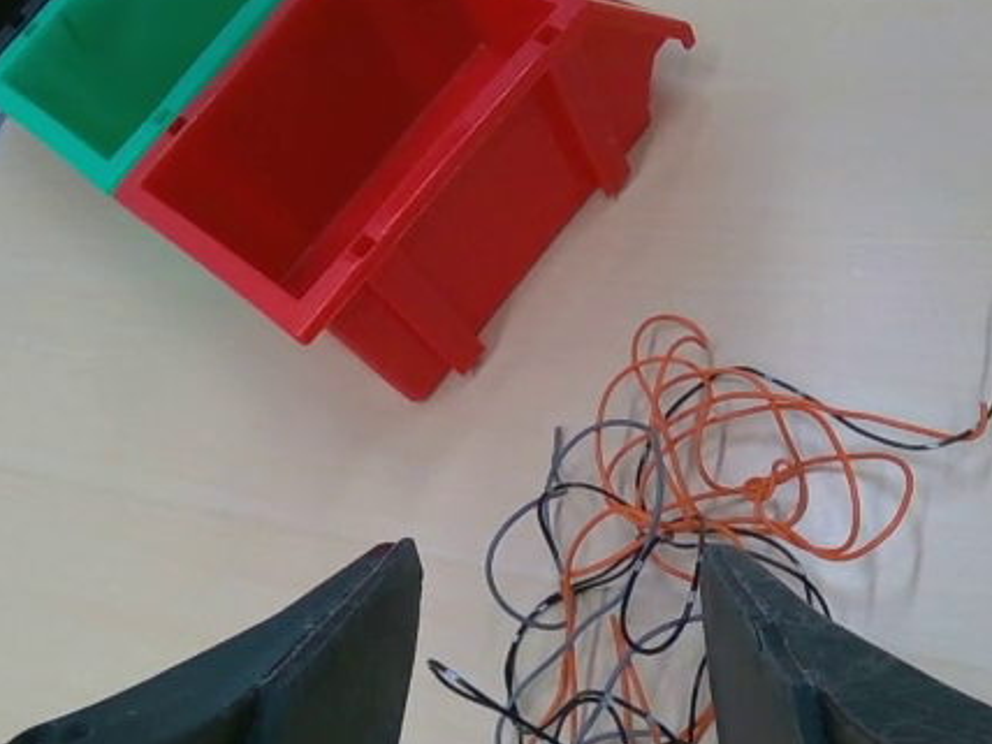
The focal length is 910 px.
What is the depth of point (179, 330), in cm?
40.6
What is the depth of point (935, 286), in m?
0.301
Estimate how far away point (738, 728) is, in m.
0.117
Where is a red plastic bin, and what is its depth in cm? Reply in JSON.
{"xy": [372, 174], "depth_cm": 40.3}
